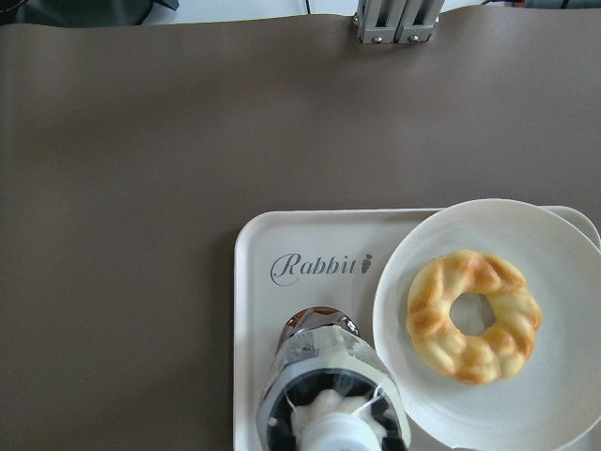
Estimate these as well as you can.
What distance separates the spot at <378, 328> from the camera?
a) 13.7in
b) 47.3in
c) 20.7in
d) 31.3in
a) 13.7in
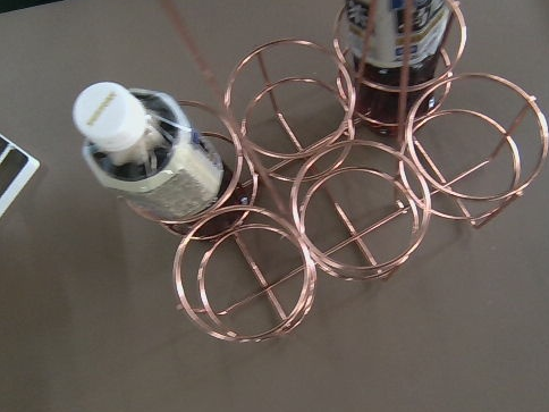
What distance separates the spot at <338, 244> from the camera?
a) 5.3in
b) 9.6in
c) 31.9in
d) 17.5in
d) 17.5in
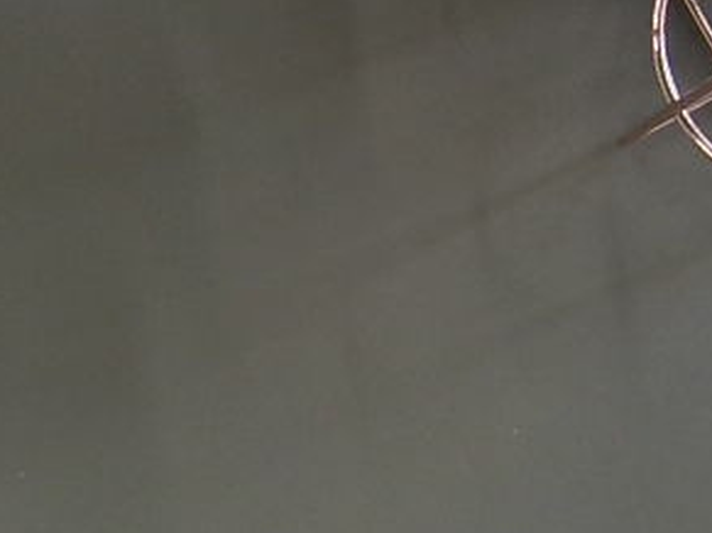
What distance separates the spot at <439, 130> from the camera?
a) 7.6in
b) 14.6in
b) 14.6in
